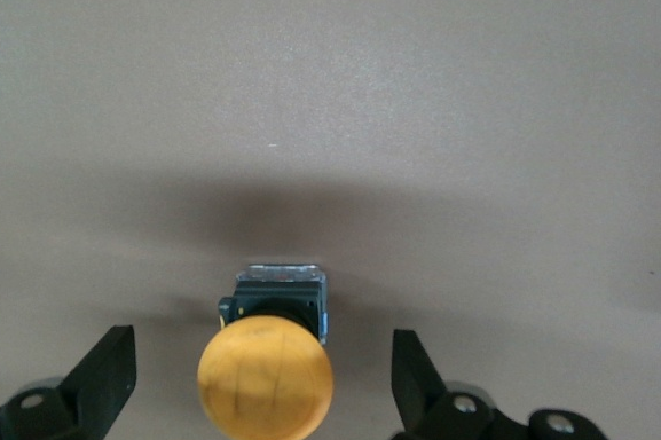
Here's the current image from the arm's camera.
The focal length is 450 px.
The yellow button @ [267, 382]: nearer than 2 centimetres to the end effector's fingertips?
No.
